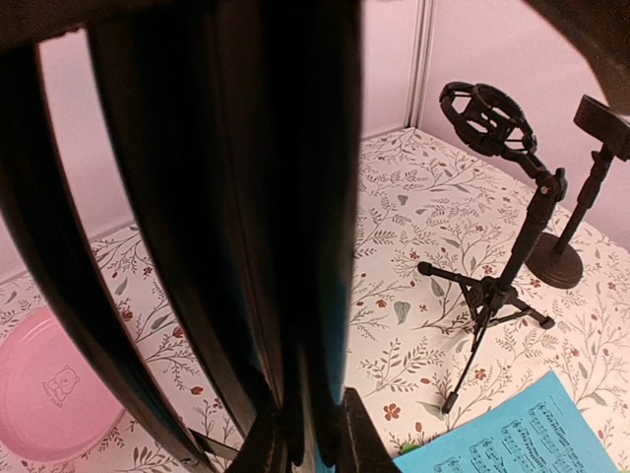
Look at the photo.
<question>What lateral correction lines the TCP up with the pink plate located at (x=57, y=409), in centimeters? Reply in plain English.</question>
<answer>The TCP must translate sideways to align with the pink plate located at (x=57, y=409), by 26.0 cm left.</answer>
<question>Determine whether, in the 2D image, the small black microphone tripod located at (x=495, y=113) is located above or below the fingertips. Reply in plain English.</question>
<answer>In the 2D image, the small black microphone tripod located at (x=495, y=113) is above the fingertips.</answer>
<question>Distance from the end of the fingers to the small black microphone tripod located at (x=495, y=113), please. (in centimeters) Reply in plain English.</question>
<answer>Straight-line range from the fingertips to the small black microphone tripod located at (x=495, y=113): 24.9 cm.</answer>
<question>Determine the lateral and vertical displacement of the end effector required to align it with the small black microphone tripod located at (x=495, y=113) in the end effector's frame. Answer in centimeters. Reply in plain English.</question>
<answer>To center the small black microphone tripod located at (x=495, y=113) on the tool axis, the gripper moves 14.7 cm right and 7.3 cm up.</answer>
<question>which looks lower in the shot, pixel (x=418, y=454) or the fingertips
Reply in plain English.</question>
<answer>In the shot, pixel (x=418, y=454) appears lower than the fingertips.</answer>
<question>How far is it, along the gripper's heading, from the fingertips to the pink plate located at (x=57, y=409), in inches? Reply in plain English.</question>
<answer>For the fingertips to be even with the pink plate located at (x=57, y=409), the arm must advance 3.0 in.</answer>
